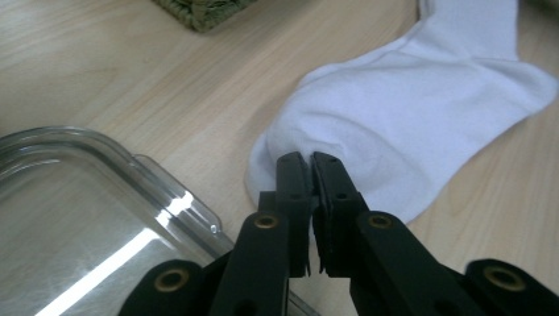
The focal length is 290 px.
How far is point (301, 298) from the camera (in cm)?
10.7
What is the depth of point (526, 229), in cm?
15.1
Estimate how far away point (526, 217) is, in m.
0.154
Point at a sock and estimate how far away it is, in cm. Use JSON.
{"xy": [401, 109], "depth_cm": 14.3}
